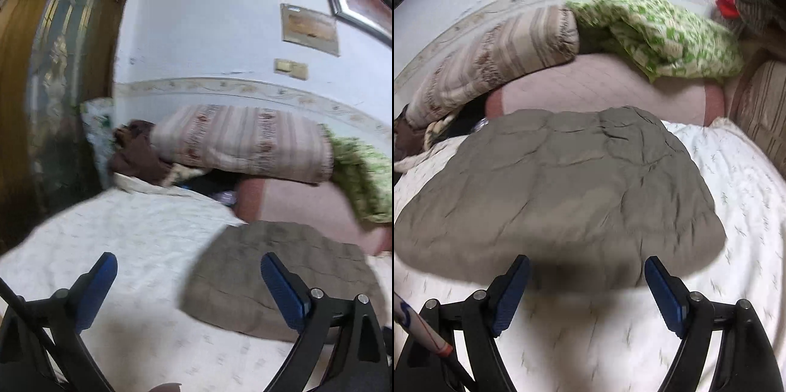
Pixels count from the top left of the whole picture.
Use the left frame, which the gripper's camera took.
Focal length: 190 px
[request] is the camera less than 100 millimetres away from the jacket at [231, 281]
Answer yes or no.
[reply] no
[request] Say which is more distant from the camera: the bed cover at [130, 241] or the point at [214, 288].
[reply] bed cover at [130, 241]
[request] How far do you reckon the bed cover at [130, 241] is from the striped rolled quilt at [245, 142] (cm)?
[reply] 52.7
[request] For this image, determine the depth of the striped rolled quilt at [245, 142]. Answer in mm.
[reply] 663
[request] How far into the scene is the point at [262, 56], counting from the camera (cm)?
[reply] 70.8
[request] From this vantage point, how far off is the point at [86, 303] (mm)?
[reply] 64
